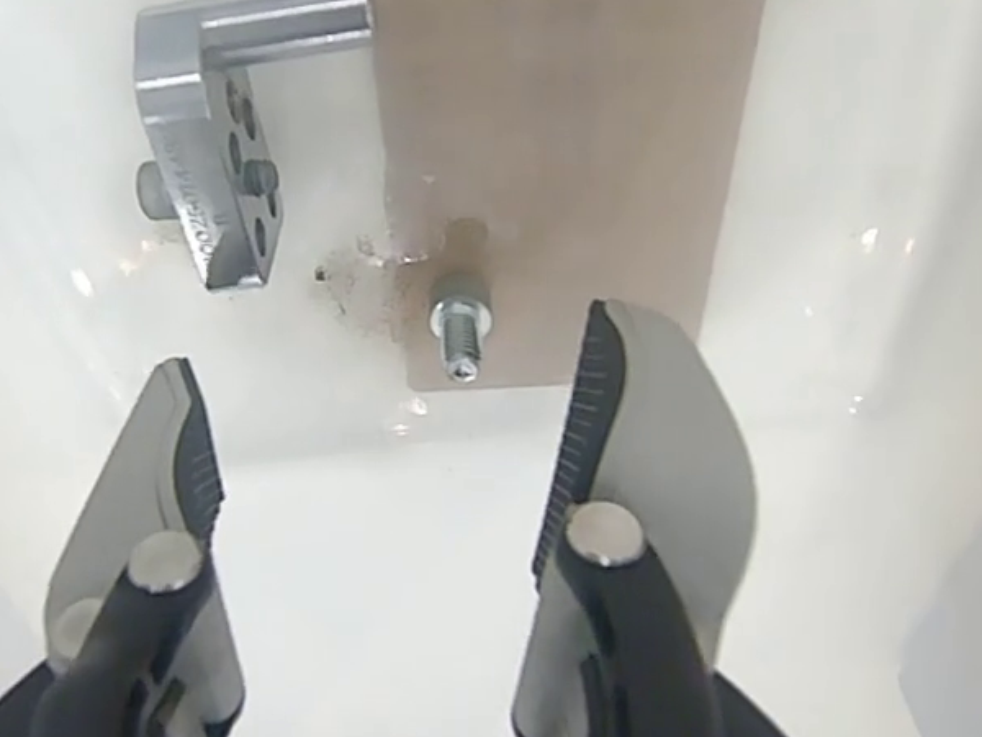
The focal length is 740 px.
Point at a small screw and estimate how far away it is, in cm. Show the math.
Position in the image: (457, 300)
Edge pixels: (460, 275), (460, 382)
Apparent size = 382 - 275 = 107 px
Real size: about 2.3 cm
Distance from the camera = focal length * real size / apparent size = 740 * 2.3 / 107 = 15.9 cm
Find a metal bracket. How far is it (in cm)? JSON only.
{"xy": [210, 174], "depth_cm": 11.6}
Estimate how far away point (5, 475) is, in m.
0.197
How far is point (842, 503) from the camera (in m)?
0.209
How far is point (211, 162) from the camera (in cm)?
11.5
